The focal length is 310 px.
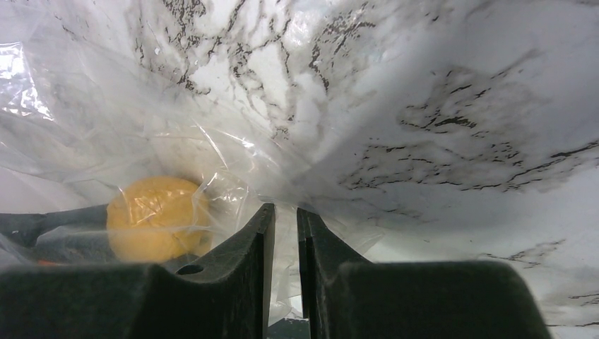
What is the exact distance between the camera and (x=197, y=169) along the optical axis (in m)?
0.170

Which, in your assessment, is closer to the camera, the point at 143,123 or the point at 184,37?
the point at 184,37

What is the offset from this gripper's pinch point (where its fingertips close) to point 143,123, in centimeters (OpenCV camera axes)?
(-8.1, -4.5, 2.1)

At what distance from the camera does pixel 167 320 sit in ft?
0.116

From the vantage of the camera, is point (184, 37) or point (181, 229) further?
point (181, 229)

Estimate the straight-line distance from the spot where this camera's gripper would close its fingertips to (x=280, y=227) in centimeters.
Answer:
2.8

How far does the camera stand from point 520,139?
0.262 feet

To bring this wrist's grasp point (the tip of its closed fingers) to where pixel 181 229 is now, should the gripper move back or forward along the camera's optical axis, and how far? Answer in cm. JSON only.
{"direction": "forward", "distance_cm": 1.9}

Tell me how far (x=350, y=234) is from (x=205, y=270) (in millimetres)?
88

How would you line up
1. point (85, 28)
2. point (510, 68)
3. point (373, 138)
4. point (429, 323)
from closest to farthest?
point (429, 323), point (510, 68), point (373, 138), point (85, 28)

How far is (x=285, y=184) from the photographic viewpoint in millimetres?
145

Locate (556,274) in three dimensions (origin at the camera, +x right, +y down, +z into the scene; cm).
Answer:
(8.8, 3.5, 10.4)

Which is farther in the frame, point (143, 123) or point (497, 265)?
point (143, 123)

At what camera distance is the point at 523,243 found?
10.2 cm

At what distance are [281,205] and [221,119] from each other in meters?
0.053

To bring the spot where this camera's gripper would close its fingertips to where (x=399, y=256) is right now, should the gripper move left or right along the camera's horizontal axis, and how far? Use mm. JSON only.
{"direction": "right", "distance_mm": 52}

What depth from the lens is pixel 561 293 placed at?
10.9 centimetres

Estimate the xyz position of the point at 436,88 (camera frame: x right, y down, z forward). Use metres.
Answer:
(0.036, -0.022, 0.081)

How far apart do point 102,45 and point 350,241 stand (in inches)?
5.88

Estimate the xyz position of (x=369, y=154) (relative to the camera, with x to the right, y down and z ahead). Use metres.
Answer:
(0.024, -0.006, 0.108)

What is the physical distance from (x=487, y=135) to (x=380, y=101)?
0.031m

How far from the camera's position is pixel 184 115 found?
0.147 meters

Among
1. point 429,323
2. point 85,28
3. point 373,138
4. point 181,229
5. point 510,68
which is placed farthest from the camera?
point 181,229

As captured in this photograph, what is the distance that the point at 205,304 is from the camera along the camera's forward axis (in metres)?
0.047

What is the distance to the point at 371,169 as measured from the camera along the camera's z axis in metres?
0.113

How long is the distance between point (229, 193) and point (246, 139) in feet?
0.152
